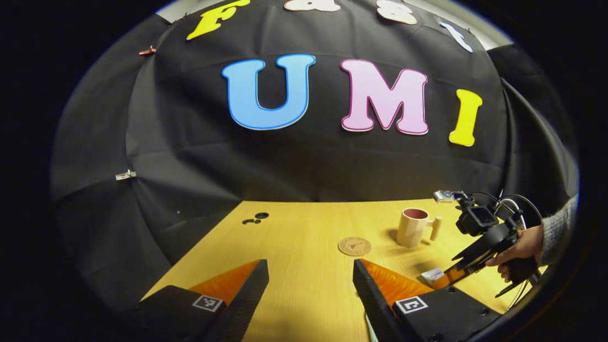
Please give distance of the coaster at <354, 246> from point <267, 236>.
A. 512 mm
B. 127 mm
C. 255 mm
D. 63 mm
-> C
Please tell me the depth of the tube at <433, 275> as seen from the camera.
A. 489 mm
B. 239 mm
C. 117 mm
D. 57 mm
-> B
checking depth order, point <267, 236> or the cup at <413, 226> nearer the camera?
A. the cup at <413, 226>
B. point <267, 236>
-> A
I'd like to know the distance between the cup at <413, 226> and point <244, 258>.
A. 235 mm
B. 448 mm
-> B
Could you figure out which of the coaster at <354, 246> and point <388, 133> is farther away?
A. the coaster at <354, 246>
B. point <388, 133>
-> B
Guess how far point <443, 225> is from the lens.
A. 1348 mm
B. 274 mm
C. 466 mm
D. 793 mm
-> C
